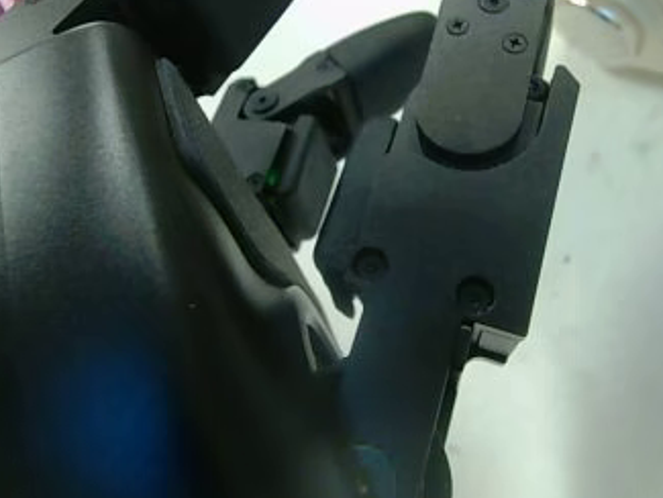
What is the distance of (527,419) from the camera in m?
0.178

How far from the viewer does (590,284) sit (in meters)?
0.184

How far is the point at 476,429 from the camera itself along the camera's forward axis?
18.8 cm

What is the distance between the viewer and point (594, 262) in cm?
18.7

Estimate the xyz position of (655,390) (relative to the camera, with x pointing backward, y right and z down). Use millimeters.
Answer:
(-157, 83, 36)

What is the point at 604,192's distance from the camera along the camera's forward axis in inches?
7.73

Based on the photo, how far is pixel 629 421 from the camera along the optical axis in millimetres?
158

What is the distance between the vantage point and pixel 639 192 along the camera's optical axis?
18.7 cm

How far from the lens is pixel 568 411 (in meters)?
0.171

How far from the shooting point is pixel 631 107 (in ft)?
0.676
